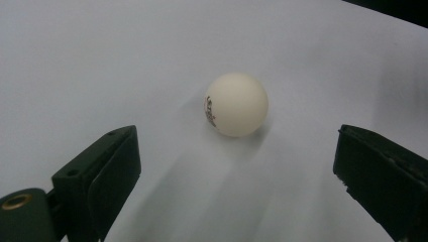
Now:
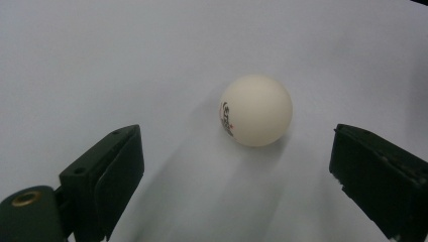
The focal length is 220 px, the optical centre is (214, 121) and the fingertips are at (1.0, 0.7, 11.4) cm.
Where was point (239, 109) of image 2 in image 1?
[221, 103]
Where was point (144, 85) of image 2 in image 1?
[137, 87]
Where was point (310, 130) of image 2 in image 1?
[287, 124]
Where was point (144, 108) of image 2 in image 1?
[138, 108]
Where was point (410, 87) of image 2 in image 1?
[378, 88]
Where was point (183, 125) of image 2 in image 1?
[172, 121]
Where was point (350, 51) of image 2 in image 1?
[325, 57]
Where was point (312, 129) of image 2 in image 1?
[289, 124]
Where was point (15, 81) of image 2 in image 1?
[16, 82]
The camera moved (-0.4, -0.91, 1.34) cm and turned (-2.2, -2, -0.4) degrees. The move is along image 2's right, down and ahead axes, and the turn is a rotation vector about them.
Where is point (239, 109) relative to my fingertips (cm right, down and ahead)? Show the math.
Same point in image 1: (221, 103)
Lens distortion: small, but the parallax is too slight for a reliable depth
Estimated depth ≈ 10.8 cm
Right of the camera = (x - centre x) * depth / focal length = (239 - 214) * 10.8 / 220 = 1.2 cm
Down from the camera = (y - centre y) * depth / focal length = (109 - 121) * 10.8 / 220 = -0.6 cm
From the fingertips = (right, down, depth) - fingertips = (1.2, -0.6, 10.8) - (1.0, 0.7, 11.4) = (0.2, -1.3, -0.6) cm
Between the fingers? maybe
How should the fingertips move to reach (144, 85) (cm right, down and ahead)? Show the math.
Same point in image 1: (137, 87)
Lens distortion: small, but the parallax is too slight for a reliable depth
Estimated depth ≈ 15.5 cm
Right of the camera = (x - centre x) * depth / focal length = (144 - 214) * 15.5 / 220 = -4.9 cm
Down from the camera = (y - centre y) * depth / focal length = (85 - 121) * 15.5 / 220 = -2.5 cm
From the fingertips = (right, down, depth) - fingertips = (-4.9, -2.5, 15.5) - (1.0, 0.7, 11.4) = (-5.9, -3.2, 4.1) cm
Between the fingers? no
